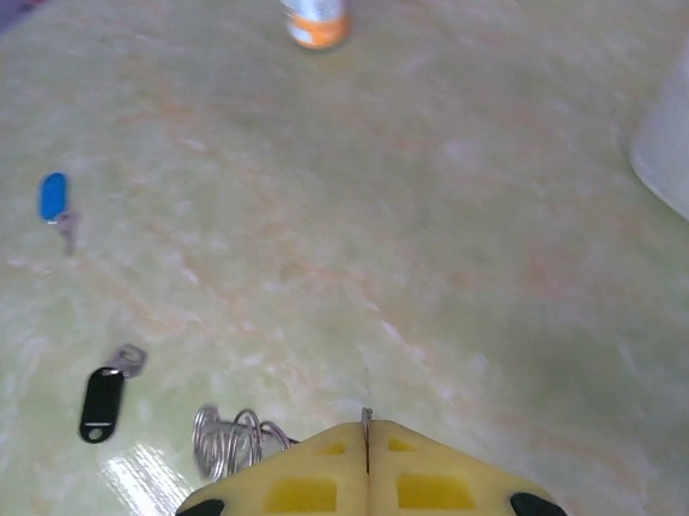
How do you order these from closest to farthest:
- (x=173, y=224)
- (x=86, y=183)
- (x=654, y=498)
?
(x=654, y=498) < (x=173, y=224) < (x=86, y=183)

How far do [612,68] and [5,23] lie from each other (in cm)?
68.0

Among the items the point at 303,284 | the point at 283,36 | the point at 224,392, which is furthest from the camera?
the point at 283,36

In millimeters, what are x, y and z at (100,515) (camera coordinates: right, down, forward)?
(-150, 158, 286)

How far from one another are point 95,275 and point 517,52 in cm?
38.4

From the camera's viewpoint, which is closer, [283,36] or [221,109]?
[221,109]

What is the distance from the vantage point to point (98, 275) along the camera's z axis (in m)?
0.36

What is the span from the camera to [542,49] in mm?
383

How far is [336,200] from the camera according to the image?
0.35m

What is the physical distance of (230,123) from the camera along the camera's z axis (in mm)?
403

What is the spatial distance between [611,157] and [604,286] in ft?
0.34

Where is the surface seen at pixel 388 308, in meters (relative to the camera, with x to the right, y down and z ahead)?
(0.030, 0.034, 0.311)

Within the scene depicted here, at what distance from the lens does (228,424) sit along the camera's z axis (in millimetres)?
296

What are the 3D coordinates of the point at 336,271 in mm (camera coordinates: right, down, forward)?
(-6, 9, 329)

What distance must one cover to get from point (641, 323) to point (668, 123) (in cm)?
12.4

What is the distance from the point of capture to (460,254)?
1.047 feet

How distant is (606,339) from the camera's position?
0.28 metres

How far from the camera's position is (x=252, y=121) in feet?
1.31

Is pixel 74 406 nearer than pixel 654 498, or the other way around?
pixel 654 498

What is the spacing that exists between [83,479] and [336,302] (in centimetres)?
19.6

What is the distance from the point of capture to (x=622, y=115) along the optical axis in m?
0.34

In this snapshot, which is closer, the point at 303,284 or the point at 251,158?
the point at 303,284

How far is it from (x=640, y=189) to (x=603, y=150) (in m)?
0.04
